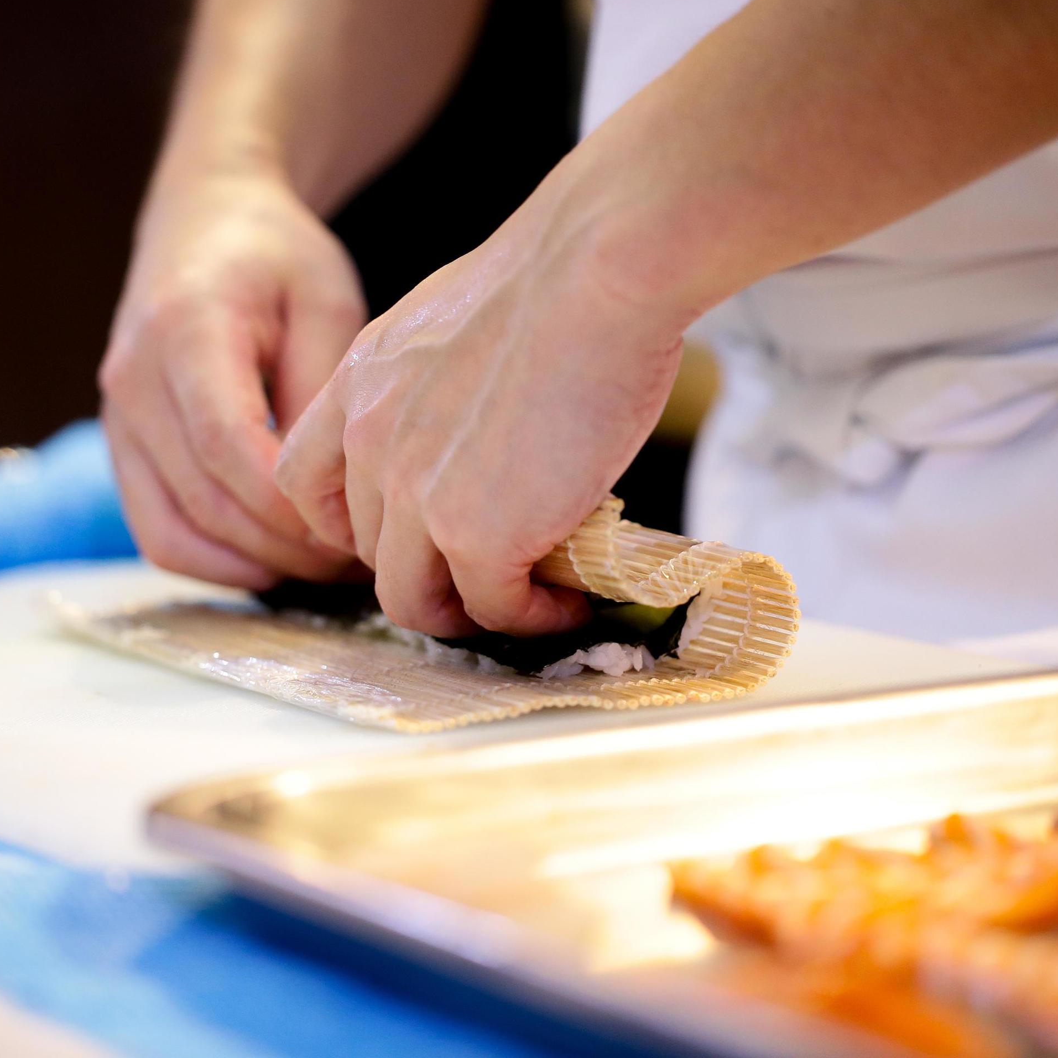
Query: What's the camera's distance to the nori seaweed sheet @ (499, 642) in cm? Reply in plain English.
Result: The z-distance from the camera to the nori seaweed sheet @ (499, 642) is 63.3 centimeters.
Query: Please report the distance between the lens and the spot at pixel (913, 583). Answer in cm. Reply in plain English.
Result: From the lens, the spot at pixel (913, 583) is about 73.1 centimeters away.
Query: How far from the camera would you say the spot at pixel (829, 423) is in cm? Reply in plain English.
Result: The spot at pixel (829, 423) sits 73.7 centimeters from the camera.
Query: Give the depth of the spot at pixel (564, 638) relative to the camera. Answer in cm. Reply in plain English.
Result: From the lens, the spot at pixel (564, 638) is about 62.6 centimeters away.
Query: Find the distance between the spot at pixel (967, 108) and the camera. Answer in cm. Reply in plain English.
Result: Relative to the camera, the spot at pixel (967, 108) sits at a depth of 50.0 centimeters.
Query: Estimate how far the spot at pixel (564, 638) lies from the nori seaweed sheet @ (499, 642) in the physical scene. Answer in cm. Reply in plain English.
Result: The vector from the nori seaweed sheet @ (499, 642) to the spot at pixel (564, 638) has a length of 2.0 centimeters.
